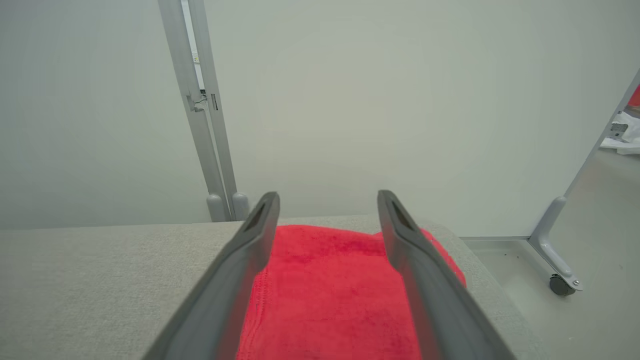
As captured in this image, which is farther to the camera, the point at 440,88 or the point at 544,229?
the point at 544,229

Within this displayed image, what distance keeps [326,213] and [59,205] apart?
73.2 cm

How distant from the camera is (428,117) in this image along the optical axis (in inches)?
23.27

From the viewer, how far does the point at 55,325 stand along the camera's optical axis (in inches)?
9.38

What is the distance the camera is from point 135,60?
0.487 m

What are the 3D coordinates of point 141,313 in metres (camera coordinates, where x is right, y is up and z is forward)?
(-0.192, -0.145, 0.257)

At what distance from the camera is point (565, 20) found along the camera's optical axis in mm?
490

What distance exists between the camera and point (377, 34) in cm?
49.9

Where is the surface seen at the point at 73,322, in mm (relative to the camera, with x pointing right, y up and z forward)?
(-258, -151, 243)

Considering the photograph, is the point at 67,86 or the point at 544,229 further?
the point at 544,229

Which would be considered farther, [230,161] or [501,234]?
[501,234]

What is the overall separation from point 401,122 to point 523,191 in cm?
45.8

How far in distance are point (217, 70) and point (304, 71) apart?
184 mm

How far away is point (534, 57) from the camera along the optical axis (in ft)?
1.733

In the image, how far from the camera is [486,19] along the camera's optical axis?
1.607ft

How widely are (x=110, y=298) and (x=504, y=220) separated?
96.6 cm

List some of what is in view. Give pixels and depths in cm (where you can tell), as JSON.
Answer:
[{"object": "garment", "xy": [325, 280], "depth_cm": 23.1}, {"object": "caster", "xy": [560, 282]}, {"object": "metal post", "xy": [200, 114], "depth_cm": 55.8}]

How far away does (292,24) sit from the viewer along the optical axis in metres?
0.482
